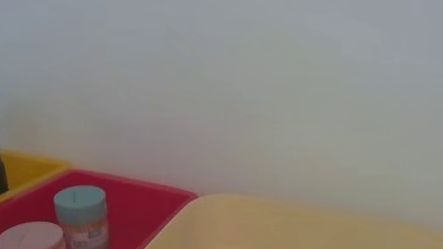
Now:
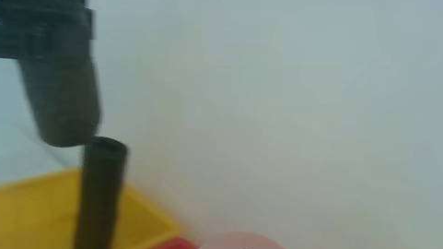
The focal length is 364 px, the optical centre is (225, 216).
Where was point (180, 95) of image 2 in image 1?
[25, 44]
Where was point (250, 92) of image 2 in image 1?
[83, 11]
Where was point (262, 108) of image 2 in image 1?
[98, 21]
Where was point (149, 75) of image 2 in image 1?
out of view
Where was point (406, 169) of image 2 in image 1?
[221, 16]
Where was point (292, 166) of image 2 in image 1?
[141, 61]
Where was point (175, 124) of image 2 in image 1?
[32, 74]
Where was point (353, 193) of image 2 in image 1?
[194, 58]
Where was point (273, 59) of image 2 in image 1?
out of view
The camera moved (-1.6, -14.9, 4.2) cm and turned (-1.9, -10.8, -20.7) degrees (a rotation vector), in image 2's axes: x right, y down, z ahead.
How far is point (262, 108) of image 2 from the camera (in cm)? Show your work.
Match in image 1: (98, 21)
Lens distortion: small
With the camera's turn undone = (98, 21) rotated by (1.9, 10.8, 20.7) degrees = (245, -9)
Shift in y = -9 - 108 = -117 px
Pixels from centre = -9 - 216 = -225 px
Depth = (focal length * move down - pixels from centre * move ahead) / shift = (364 * (-14.9) - (-225) * 4.2) / (-117) = (-5423.6 - (-945)) / (-117) = -4478.6 / (-117) = 38.3 cm
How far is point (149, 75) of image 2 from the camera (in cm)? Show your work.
Match in image 1: out of view, so can't triangulate
Depth ≈ 46.0 cm
